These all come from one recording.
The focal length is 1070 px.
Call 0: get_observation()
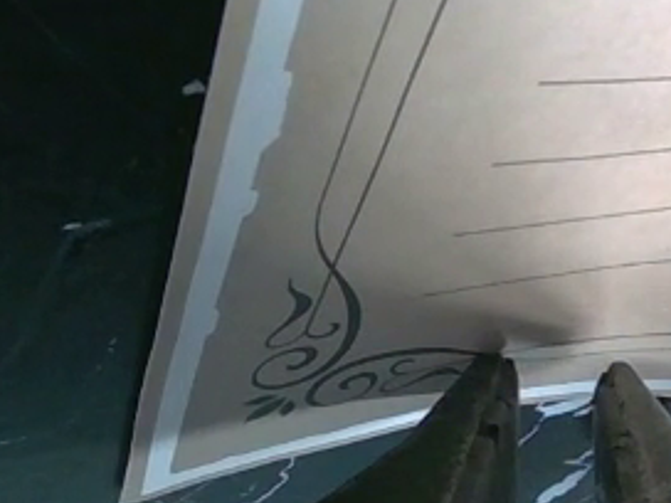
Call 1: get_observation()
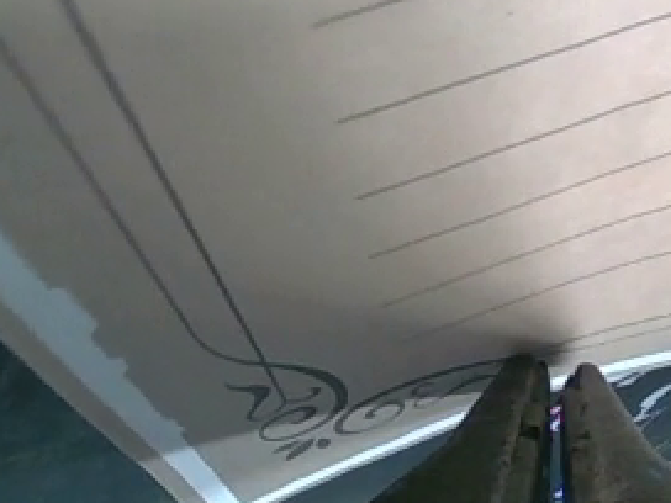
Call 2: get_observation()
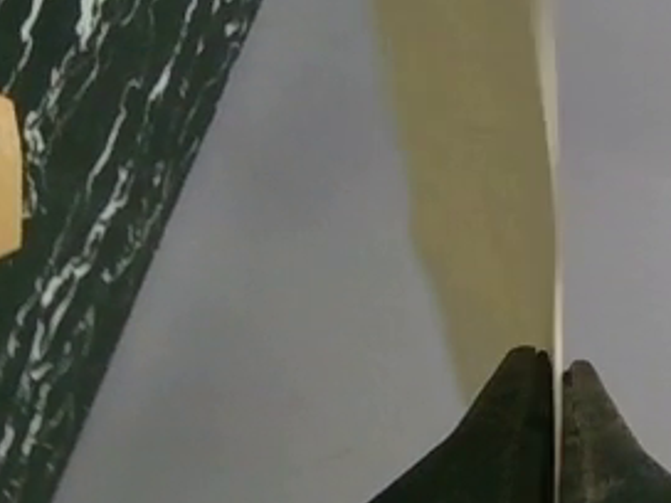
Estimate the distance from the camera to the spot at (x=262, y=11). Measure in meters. 0.945m
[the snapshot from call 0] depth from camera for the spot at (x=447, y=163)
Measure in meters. 0.102m
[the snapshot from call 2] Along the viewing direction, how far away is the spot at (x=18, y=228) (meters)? 0.662m
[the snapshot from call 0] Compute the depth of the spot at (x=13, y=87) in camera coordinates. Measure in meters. 0.079m
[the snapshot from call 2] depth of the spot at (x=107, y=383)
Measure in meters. 0.908m
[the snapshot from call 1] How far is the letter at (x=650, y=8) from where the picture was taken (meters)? 0.085m
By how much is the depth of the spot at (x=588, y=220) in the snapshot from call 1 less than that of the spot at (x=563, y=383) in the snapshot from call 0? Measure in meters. 0.048m
